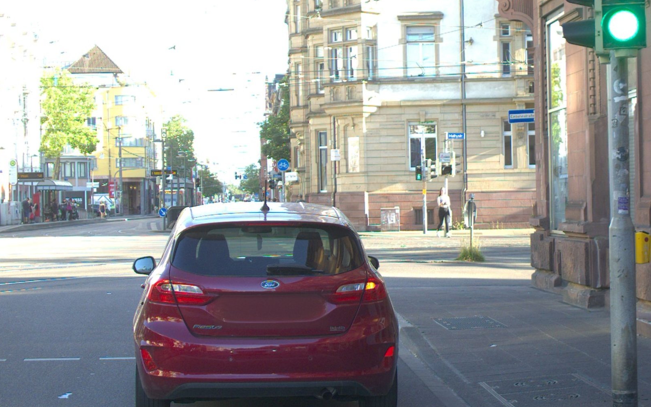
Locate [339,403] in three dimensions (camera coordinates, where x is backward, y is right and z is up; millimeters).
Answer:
(-8350, 82, -1200)

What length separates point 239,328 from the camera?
8.13m

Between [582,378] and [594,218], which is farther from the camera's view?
[594,218]

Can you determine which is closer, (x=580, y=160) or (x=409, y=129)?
(x=580, y=160)

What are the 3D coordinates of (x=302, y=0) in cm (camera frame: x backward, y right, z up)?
(-7613, -129, 1110)

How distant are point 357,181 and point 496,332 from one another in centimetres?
4542

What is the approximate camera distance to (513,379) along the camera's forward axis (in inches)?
450

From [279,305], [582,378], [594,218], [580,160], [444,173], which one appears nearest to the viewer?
[279,305]

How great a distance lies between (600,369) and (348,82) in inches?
1905

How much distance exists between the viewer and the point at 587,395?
10.3m

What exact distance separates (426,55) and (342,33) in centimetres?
379

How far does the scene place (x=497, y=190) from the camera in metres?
58.5

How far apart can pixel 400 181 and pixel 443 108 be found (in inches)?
142

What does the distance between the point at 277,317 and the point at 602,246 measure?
338 inches

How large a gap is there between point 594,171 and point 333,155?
49970mm

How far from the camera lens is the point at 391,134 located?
194 ft

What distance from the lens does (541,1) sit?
68.3 ft

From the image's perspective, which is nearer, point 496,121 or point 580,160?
point 580,160

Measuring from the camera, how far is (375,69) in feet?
192

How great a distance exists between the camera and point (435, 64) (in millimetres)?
59155

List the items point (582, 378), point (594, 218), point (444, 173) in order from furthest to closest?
point (444, 173), point (594, 218), point (582, 378)

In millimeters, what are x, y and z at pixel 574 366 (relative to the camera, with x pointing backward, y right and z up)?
(-11816, 2129, -1385)

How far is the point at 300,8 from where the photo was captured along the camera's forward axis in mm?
76138
